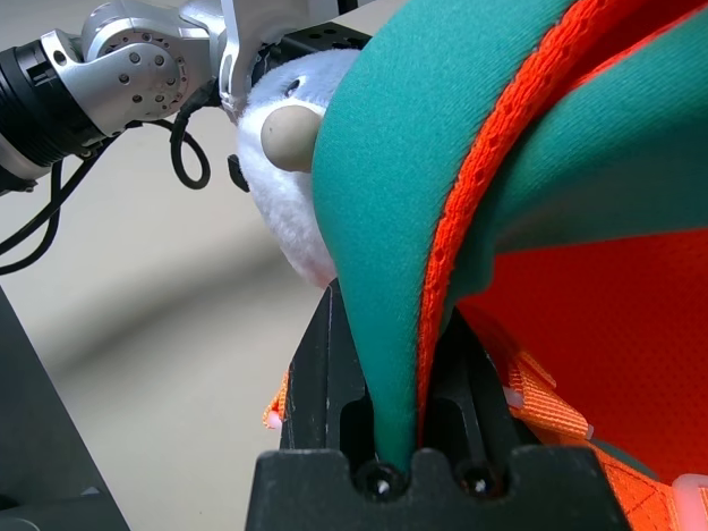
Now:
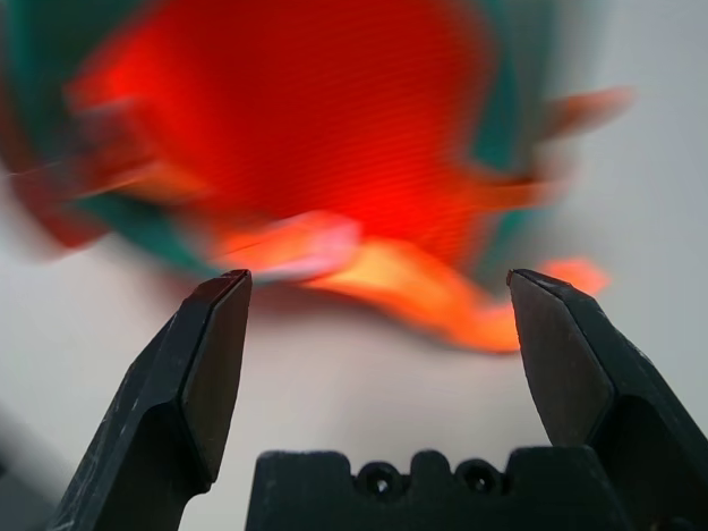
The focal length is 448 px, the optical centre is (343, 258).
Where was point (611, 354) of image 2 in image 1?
on the gripper
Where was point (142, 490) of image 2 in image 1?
on the gripper
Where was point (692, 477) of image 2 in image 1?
on the gripper
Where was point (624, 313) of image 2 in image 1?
out of view
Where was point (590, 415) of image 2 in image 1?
on the gripper
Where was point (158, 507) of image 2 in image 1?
on the gripper
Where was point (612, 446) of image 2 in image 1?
on the gripper
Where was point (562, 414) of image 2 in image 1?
on the gripper
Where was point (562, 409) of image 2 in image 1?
on the gripper
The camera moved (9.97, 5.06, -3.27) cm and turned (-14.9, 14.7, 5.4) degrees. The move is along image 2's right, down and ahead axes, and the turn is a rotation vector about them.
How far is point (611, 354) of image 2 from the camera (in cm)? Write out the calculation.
In image 1: it moves with the camera, so can't triangulate
Estimated depth ≈ 8.2 cm
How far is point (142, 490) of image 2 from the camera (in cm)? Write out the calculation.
In image 1: it moves with the camera, so can't triangulate
Estimated depth ≈ 6.9 cm
